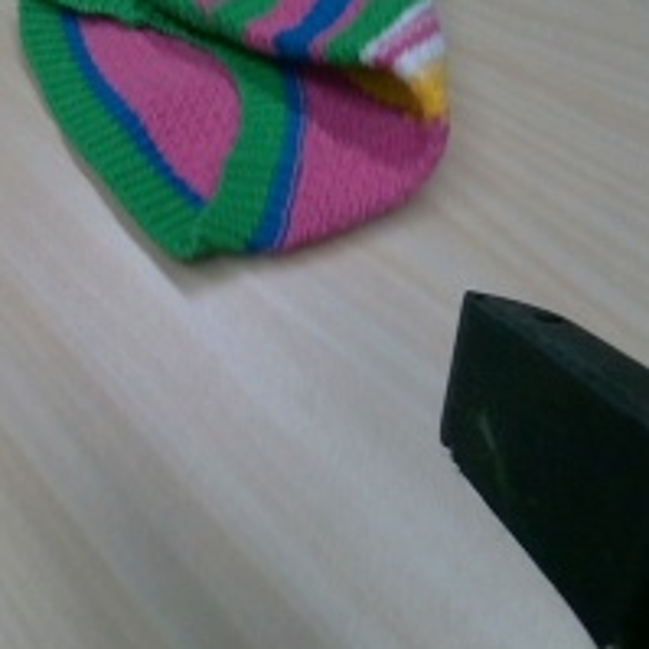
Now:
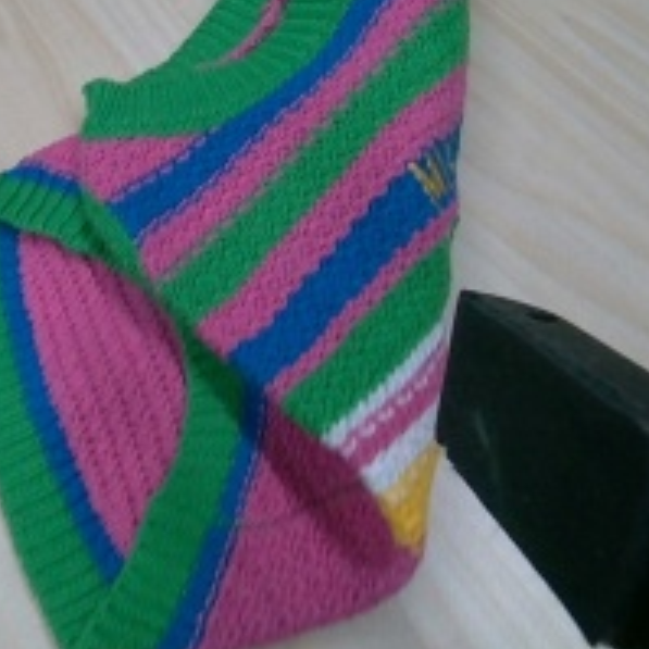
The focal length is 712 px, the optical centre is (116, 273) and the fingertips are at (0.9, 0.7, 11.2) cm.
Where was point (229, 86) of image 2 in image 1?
out of view
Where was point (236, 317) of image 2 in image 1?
[273, 22]
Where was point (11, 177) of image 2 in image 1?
out of view
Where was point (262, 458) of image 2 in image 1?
[309, 121]
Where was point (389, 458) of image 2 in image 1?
[414, 53]
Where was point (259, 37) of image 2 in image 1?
out of view
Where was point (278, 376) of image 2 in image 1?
[316, 36]
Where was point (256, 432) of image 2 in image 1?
[300, 107]
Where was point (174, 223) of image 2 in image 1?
out of view
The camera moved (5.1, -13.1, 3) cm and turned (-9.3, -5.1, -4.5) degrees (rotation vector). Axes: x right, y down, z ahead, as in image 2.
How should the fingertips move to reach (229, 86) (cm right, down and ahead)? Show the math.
In image 1: out of view, so can't triangulate
Depth ≈ 22.3 cm
Right of the camera = (x - centre x) * depth / focal length = (229 - 116) * 22.3 / 712 = 3.5 cm
Down from the camera = (y - centre y) * depth / focal length = (86 - 273) * 22.3 / 712 = -5.9 cm
Offset = (right, down, depth) - fingertips = (3.5, -5.9, 22.3) - (0.9, 0.7, 11.2) = (2.6, -6.6, 11.1) cm
Is that point where the fingertips would close? no
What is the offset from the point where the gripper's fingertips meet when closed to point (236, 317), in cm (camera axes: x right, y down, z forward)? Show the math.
In image 1: (273, 22)
Lens distortion: small
Without the rotation = (273, 22) rotated by (9.3, 5.1, 4.5) degrees = (382, -108)
Parallax in y = -108 - 317 = -425 px
Pixels from centre = -108 - 273 = -381 px
Depth = (focal length * move down - pixels from centre * move ahead) / parallax = (712 * (-13.1) - (-381) * 3) / (-425) = (-9327.2 - (-1143)) / (-425) = -8184.2 / (-425) = 19.3 cm
Right of the camera = (x - centre x) * depth / focal length = (236 - 116) * 19.3 / 712 = 3.3 cm
Down from the camera = (y - centre y) * depth / focal length = (317 - 273) * 19.3 / 712 = 1.2 cm
Offset = (right, down, depth) - fingertips = (3.3, 1.2, 19.3) - (0.9, 0.7, 11.2) = (2.4, 0.5, 8.1) cm
Is that point where the fingertips would close? no
